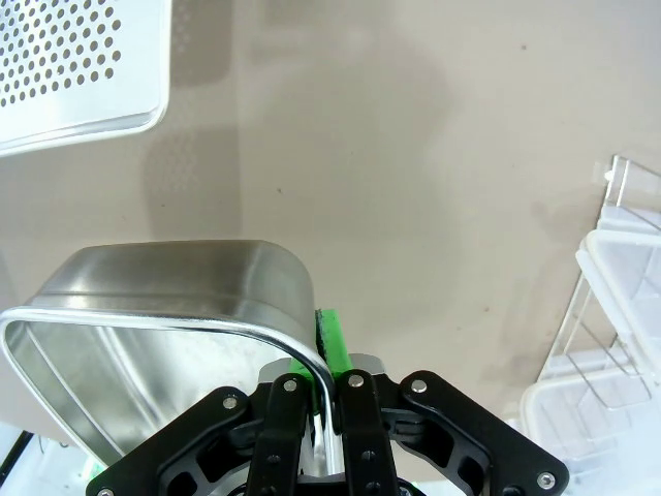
Operator: Tell me which of the surface at <176, 231> and the surface at <501, 16> is more distant from the lens. Tell me briefly.
Robot: the surface at <176, 231>
Operator: Tell me which of the surface at <183, 114> and the surface at <396, 293> is more distant from the lens. Tell me briefly.
Robot: the surface at <396, 293>
Operator: Tell me which of the surface at <541, 376> and the surface at <226, 137> is more distant from the lens. Tell me briefly.
Robot: the surface at <541, 376>
Operator: How far off is the surface at <395, 318> from whoever took this picture? Answer in metres. Tell me briefly.
Robot: That's 0.287 meters.
